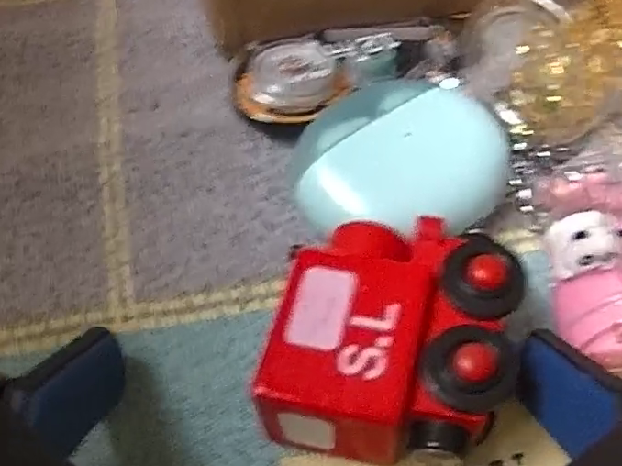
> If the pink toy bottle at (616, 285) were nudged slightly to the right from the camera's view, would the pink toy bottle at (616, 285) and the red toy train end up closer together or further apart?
further apart
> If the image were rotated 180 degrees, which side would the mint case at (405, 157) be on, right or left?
left
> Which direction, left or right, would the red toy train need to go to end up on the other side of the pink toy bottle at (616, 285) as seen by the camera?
right
